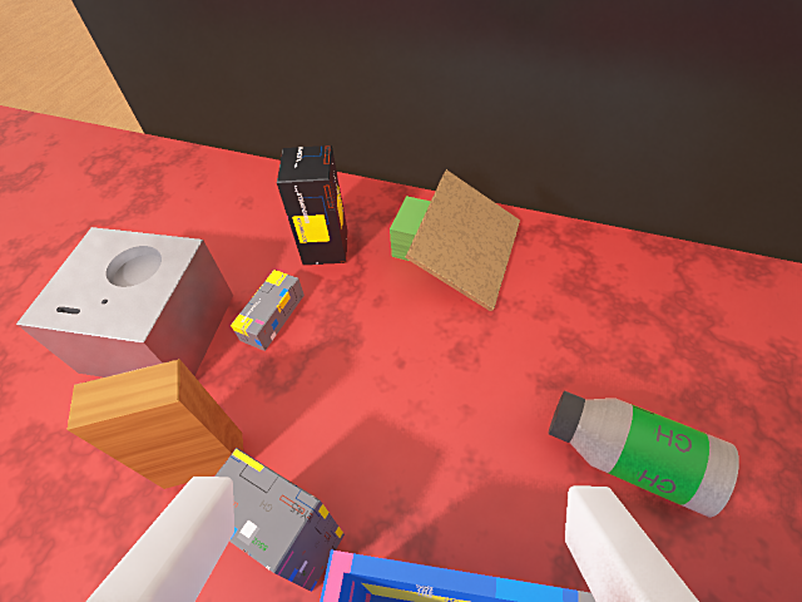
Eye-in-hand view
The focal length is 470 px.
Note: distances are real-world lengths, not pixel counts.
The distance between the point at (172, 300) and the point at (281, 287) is 3.2 in.
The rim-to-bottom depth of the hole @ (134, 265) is 0.4 in.
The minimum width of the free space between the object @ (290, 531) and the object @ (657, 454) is 5.5 in.
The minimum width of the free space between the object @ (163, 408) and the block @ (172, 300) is 1.7 in.
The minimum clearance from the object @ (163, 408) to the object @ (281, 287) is 2.6 in.
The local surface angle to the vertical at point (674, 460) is 64°.
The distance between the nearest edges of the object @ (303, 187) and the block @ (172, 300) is 2.5 in.
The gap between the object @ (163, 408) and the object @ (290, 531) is 1.2 in.
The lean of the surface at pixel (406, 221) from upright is 90°.
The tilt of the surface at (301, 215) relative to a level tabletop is 90°.
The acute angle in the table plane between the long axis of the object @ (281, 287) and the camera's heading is 28°.
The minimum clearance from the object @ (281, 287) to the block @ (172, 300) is 0.9 in.
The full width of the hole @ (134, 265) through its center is 1.5 in.
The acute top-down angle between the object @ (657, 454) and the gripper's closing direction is 25°.
